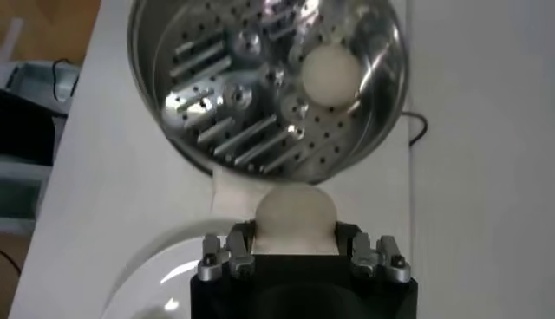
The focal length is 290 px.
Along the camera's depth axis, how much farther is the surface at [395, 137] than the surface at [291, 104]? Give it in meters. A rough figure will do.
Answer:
approximately 0.18 m
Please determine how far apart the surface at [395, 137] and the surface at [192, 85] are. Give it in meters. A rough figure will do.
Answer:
approximately 0.38 m
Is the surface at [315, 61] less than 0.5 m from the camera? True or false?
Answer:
true
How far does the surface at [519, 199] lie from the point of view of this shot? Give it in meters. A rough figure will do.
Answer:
approximately 0.55 m
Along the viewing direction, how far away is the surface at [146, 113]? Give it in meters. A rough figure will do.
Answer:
approximately 0.48 m
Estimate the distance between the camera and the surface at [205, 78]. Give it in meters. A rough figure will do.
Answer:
approximately 0.35 m
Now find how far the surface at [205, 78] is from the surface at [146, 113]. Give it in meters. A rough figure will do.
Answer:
approximately 0.18 m
